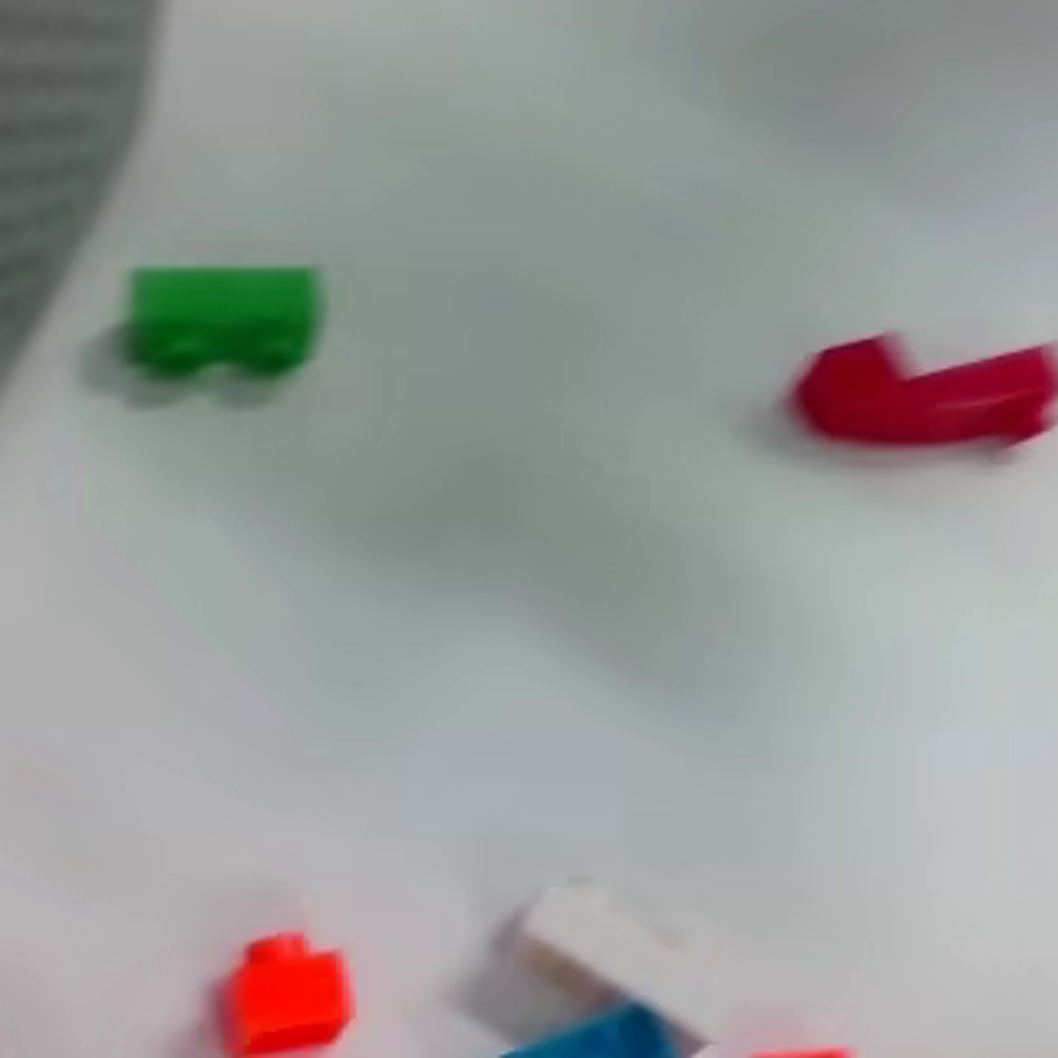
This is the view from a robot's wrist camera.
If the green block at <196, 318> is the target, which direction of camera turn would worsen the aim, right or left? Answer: right
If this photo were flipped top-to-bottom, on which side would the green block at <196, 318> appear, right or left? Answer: left
